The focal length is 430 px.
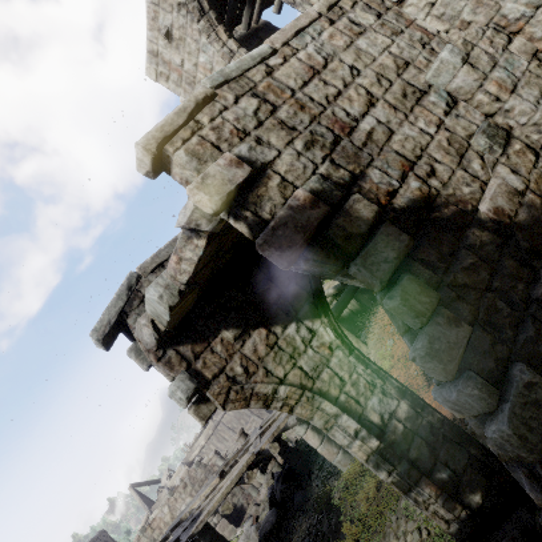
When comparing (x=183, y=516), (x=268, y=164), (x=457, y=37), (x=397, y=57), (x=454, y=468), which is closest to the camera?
(x=268, y=164)

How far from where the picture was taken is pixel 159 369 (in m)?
6.68

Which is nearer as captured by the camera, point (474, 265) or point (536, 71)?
point (474, 265)

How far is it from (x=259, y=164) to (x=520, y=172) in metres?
3.21

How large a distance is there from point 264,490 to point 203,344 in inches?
566

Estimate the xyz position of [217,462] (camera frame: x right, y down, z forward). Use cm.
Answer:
(-345, 1184, 2781)

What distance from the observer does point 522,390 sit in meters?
3.86

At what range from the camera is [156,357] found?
21.3 feet

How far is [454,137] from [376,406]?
4154 millimetres

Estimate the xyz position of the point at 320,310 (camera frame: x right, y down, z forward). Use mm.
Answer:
(807, 639, 7385)

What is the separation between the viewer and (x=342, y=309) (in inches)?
887

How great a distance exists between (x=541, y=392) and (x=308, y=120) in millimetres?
3496

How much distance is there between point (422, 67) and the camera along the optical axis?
589cm

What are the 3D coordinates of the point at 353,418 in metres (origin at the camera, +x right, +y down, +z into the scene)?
(1.22, 2.20, 6.83)

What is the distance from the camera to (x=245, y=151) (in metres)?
4.49

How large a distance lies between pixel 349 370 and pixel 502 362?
3265mm

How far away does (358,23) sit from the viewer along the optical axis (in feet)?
19.9

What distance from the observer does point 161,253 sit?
7.20 meters

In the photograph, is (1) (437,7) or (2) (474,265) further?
(1) (437,7)

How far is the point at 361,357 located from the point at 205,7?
303 inches

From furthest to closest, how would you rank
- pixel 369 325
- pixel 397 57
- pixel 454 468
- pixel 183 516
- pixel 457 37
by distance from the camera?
pixel 369 325
pixel 183 516
pixel 454 468
pixel 457 37
pixel 397 57

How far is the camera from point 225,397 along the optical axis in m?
6.47

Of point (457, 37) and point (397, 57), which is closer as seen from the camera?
point (397, 57)
